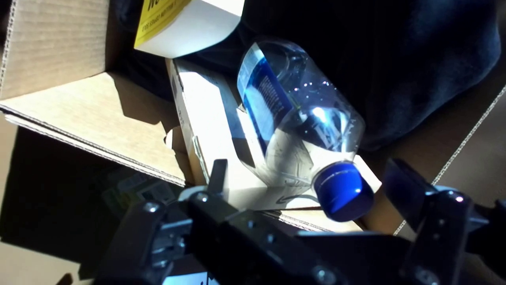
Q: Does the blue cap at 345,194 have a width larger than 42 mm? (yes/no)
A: No
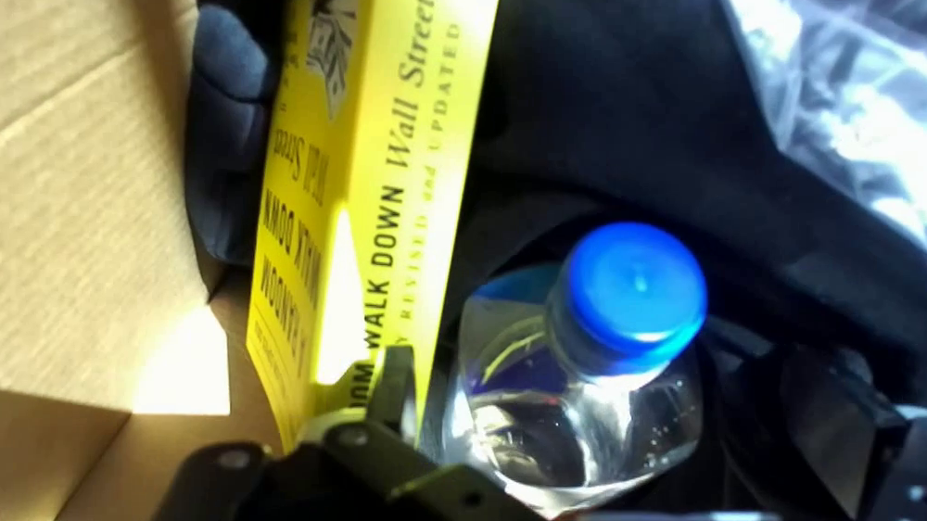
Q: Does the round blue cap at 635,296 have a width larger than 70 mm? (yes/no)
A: No
